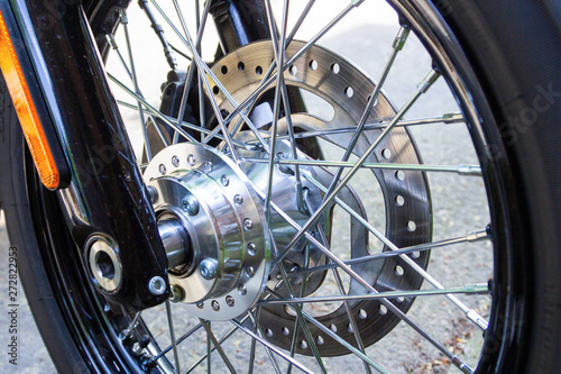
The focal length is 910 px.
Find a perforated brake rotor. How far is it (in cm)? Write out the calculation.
Position in the image: (391, 182)
Edges: (303, 43), (384, 335)
Apparent size = √((384 - 303)² + (335 - 43)²) = 303 px
Actual size ≈ 30.5 cm
Depth = focal length × actual size / apparent size = 910 × 30.5 / 303 = 91.6 cm
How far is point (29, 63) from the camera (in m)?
0.756
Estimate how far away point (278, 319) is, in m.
1.019
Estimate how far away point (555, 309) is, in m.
0.645
